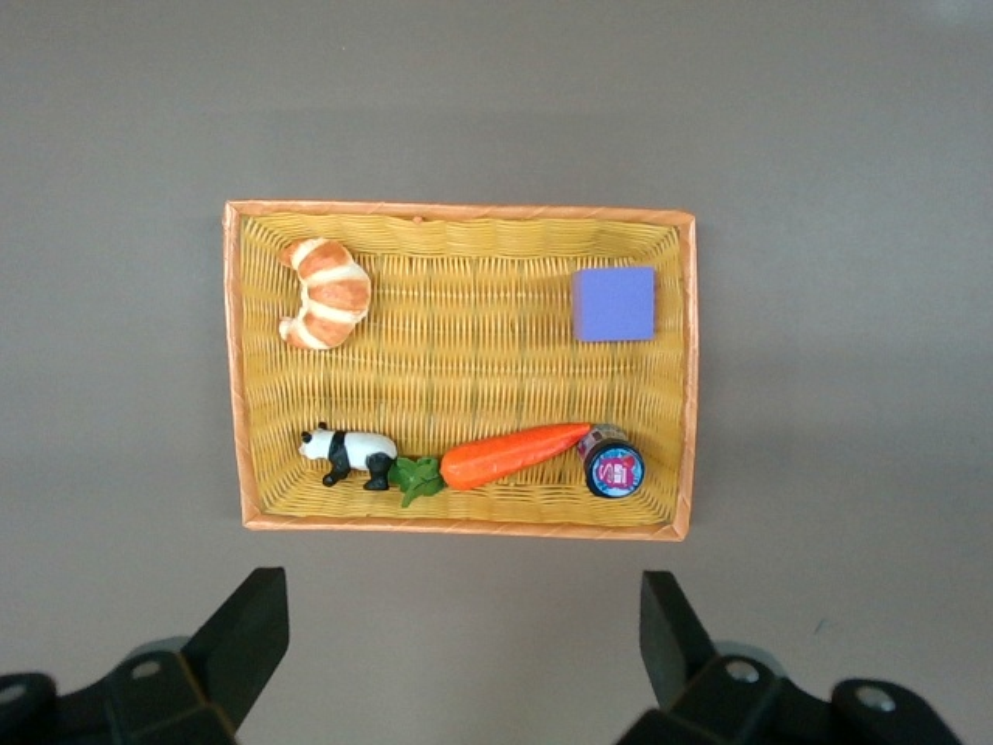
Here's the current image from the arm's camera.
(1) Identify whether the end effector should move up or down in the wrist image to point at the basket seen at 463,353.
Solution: up
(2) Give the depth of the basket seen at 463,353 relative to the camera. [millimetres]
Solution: 569
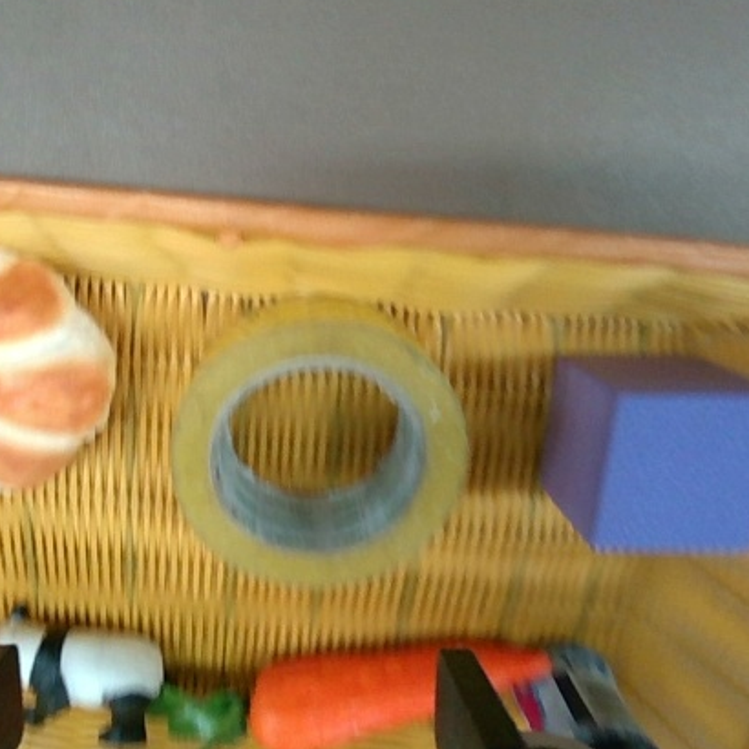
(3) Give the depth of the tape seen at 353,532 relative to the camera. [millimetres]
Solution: 289
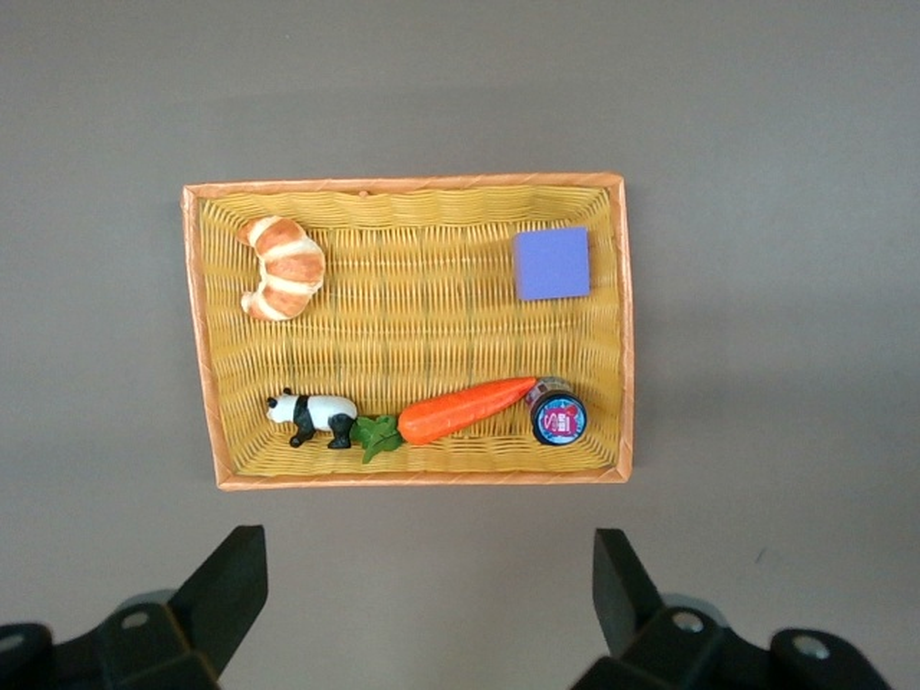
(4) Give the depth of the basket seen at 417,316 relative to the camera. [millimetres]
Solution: 563
